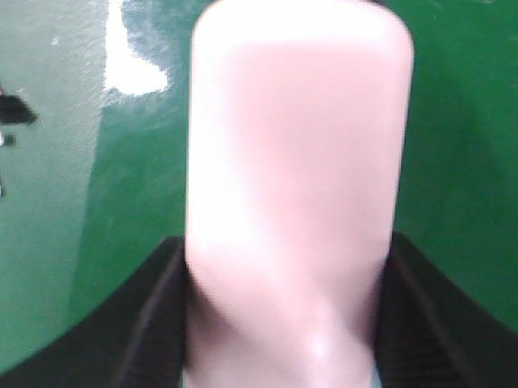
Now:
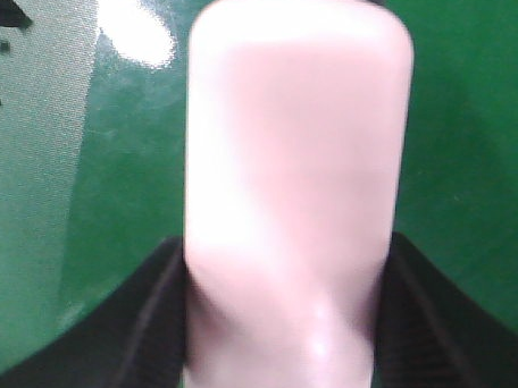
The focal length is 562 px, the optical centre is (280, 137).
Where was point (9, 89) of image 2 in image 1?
[14, 180]
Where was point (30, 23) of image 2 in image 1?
[35, 118]
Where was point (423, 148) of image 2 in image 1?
[409, 234]
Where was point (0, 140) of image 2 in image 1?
[4, 228]
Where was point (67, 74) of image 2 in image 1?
[70, 166]
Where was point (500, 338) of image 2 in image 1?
on the gripper
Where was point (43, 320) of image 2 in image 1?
out of view
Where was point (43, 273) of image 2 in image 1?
hidden
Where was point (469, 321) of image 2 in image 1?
on the gripper
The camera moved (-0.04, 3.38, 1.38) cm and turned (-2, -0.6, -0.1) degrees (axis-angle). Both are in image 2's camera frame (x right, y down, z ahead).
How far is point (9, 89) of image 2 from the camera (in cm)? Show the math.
Match in image 1: (14, 180)
Lens distortion: small
Corrected for the turn = (14, 180) rotated by (2, 0.6, 0.1) degrees = (22, 160)
Shift in y = 160 - 89 = 71 px
Pixels from centre = 160 - 137 = 23 px
Depth = (focal length * move down - pixels from centre * move ahead) / shift = (562 * 3.38 - 23 * 1.38) / 71 = (1899.56 - 31.74) / 71 = 1867.82 / 71 = 26.3 cm
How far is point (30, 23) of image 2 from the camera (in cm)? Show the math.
Match in image 1: (35, 118)
Lens distortion: small
Corrected for the turn = (35, 118) rotated by (2, 0.6, 0.1) degrees = (42, 98)
Shift in y = 98 - 23 = 75 px
Pixels from centre = 98 - 137 = -39 px
Depth = (focal length * move down - pixels from centre * move ahead) / shift = (562 * 3.38 - (-39) * 1.38) / 75 = (1899.56 - (-53.82)) / 75 = 1953.38 / 75 = 26.0 cm
